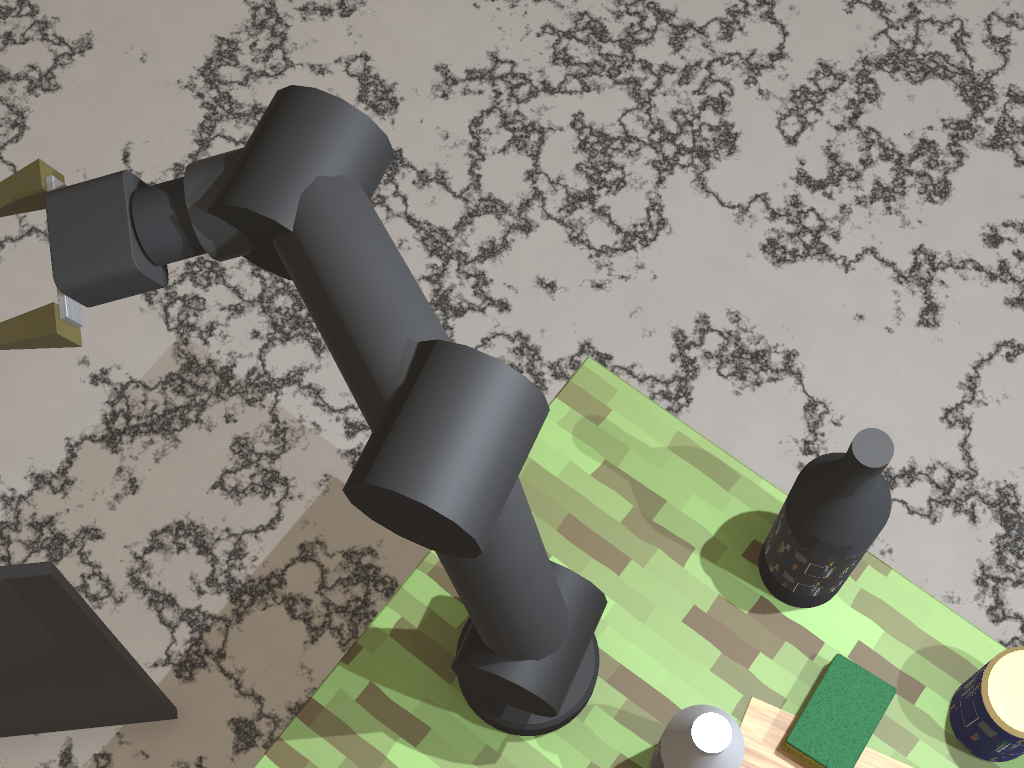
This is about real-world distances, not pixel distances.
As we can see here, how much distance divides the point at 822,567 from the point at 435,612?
33.6 centimetres

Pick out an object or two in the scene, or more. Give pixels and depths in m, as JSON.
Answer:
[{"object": "bottle", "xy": [828, 522], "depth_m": 1.292}]

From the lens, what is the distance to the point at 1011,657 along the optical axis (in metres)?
1.35

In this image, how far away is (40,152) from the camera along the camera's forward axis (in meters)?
2.71

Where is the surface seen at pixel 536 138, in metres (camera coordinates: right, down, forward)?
(0.039, -0.391, 2.726)

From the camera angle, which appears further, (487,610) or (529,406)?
(487,610)

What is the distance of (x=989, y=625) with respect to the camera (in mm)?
2435

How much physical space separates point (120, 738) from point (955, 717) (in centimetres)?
132.6

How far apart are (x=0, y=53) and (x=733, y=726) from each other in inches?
76.71

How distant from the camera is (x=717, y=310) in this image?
2.62 metres

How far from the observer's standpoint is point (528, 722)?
140.3cm

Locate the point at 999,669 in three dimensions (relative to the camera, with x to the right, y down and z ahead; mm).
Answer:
(384, 225, 1347)

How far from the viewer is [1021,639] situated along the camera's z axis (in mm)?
2428

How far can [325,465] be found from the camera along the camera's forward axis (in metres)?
2.52

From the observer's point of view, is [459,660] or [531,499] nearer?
[459,660]

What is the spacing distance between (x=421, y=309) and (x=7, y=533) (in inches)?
62.43

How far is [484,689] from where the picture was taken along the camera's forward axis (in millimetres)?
1361
